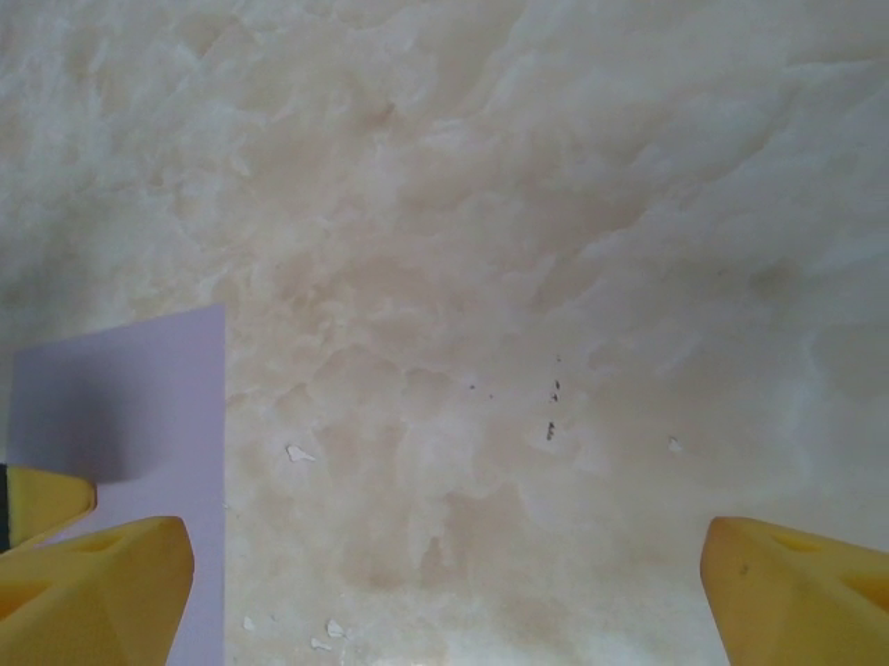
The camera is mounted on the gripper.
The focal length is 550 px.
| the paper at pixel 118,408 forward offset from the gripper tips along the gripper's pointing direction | 0.18 metres |
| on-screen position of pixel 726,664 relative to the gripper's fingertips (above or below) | below |
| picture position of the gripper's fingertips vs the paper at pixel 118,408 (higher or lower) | lower |
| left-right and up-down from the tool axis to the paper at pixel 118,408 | left 0.18 metres / down 0.09 metres |
